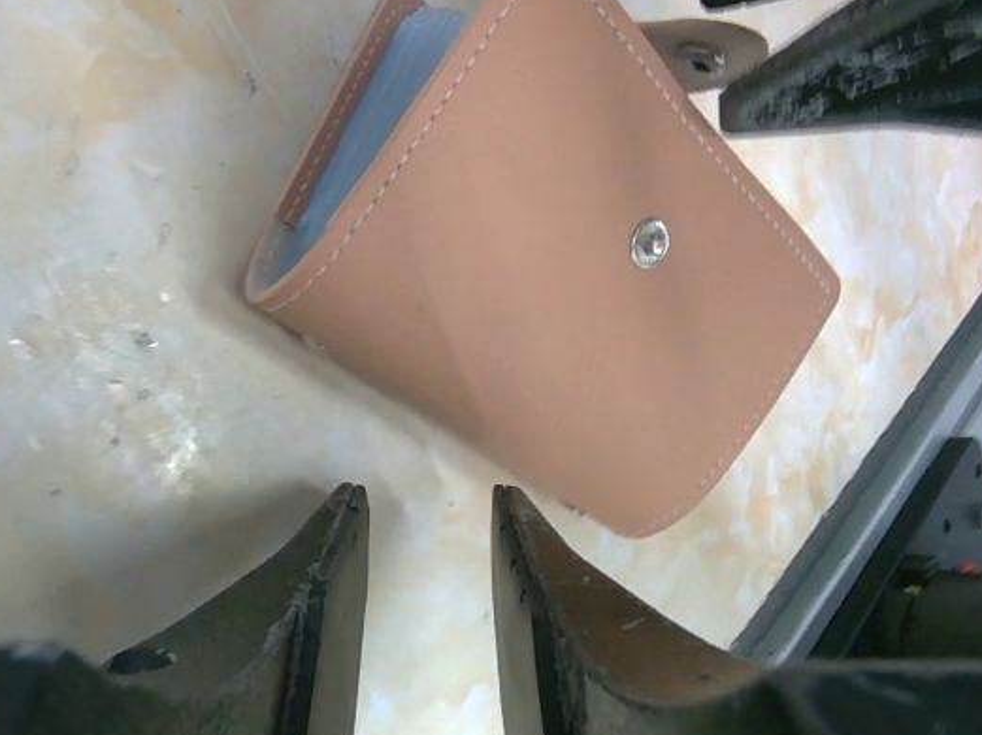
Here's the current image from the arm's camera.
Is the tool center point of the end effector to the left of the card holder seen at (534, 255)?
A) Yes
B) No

A) Yes

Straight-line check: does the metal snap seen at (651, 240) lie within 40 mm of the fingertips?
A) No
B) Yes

A) No

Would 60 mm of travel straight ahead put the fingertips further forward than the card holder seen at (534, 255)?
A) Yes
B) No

A) Yes

